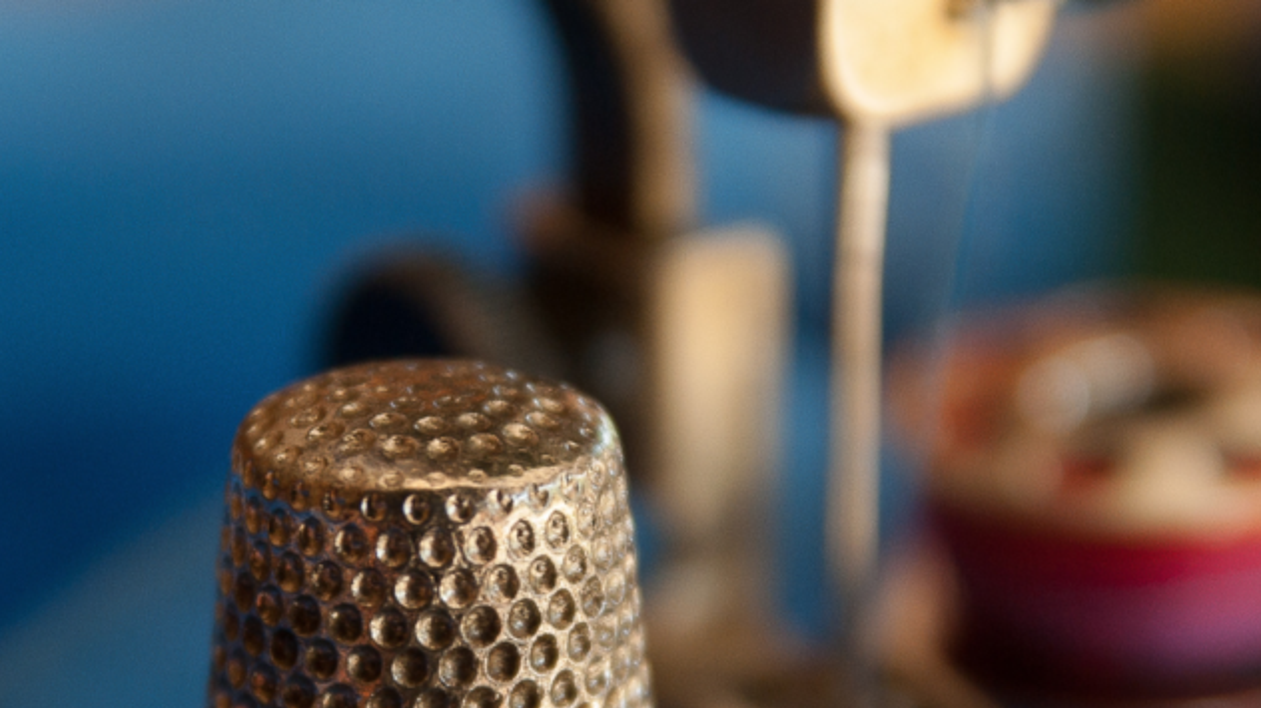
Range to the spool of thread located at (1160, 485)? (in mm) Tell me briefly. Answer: Close to 129 mm.
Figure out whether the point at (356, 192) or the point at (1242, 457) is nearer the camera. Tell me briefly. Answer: The point at (1242, 457).
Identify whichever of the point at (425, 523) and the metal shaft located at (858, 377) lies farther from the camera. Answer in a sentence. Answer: The metal shaft located at (858, 377) is further away.
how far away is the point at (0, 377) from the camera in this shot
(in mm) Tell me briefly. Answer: About 163 mm from the camera.
